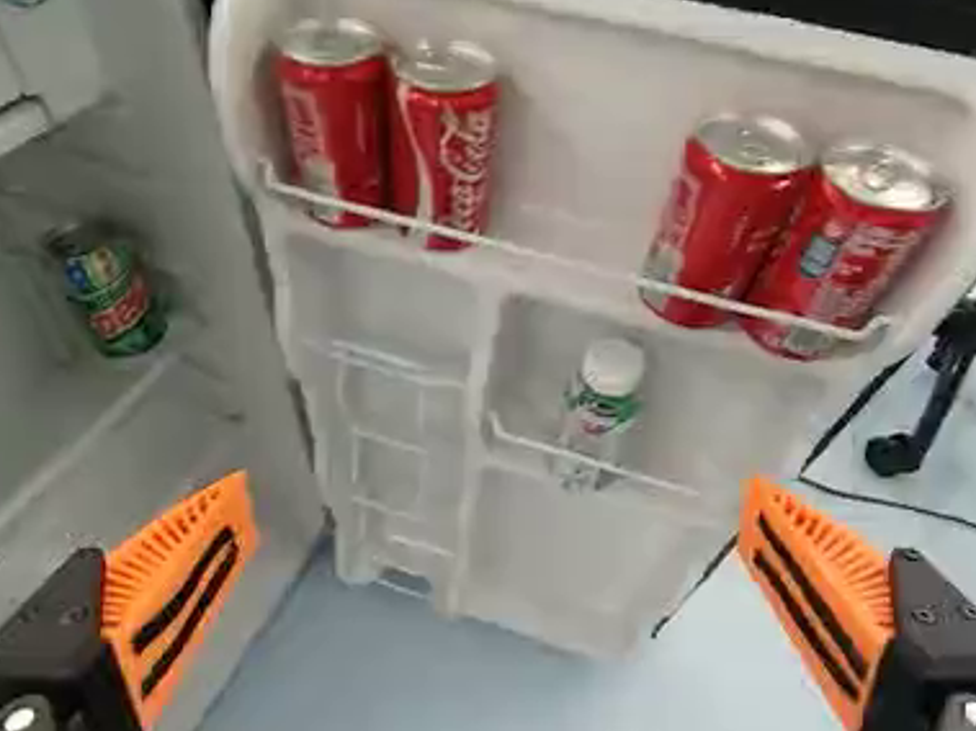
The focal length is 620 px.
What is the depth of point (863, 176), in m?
0.27
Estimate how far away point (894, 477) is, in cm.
105.9
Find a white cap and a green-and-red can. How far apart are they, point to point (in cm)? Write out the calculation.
White cap: pixel (611, 366), depth ≈ 41.0 cm
Green-and-red can: pixel (106, 284), depth ≈ 50.6 cm
Difference across the image ≈ 40.3 cm
Depth difference = 50.6 − 41.0 = 9.6 cm
Straight-line distance = √(difference across the image² + depth difference²) = √(40.3² + 9.6²) = 41.4 cm
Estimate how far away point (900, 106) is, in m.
0.28
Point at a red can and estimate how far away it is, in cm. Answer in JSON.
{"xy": [742, 173], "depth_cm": 27.2}
